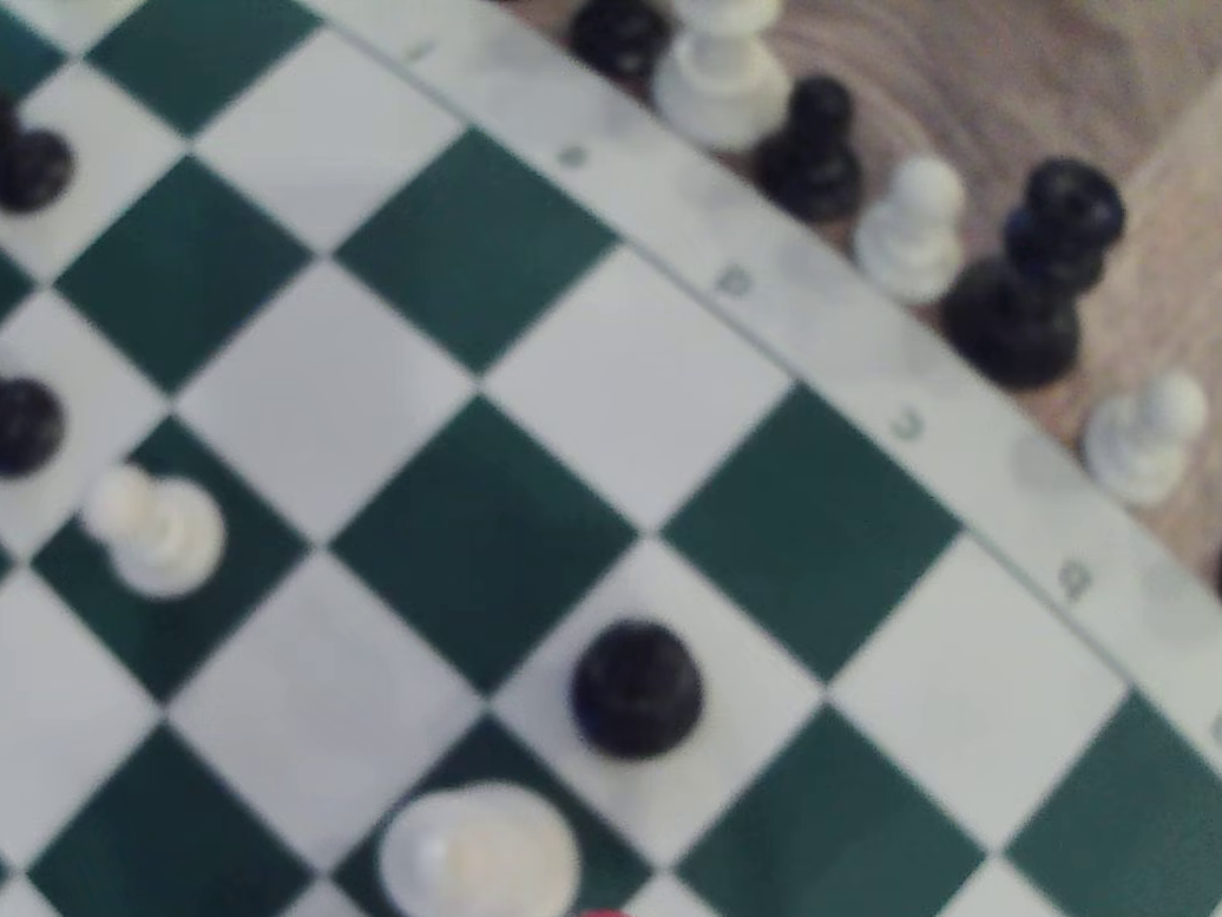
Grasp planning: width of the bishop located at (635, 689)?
Something like 0.019 m.
